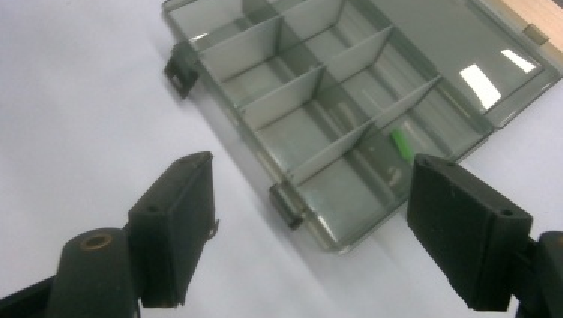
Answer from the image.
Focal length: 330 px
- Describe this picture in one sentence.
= A robot's dark gripper is held over a white surface where an open, see-through grey plastic box with divided compartments lies, with a small green item inside.
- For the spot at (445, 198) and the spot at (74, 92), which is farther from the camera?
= spot at (74, 92)
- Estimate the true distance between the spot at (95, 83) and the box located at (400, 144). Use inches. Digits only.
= 8.9
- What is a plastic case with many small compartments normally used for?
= Sorting and storing small items.
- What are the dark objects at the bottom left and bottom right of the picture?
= They are the two fingers of the gripper.
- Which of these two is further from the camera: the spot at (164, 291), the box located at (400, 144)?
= box located at (400, 144)
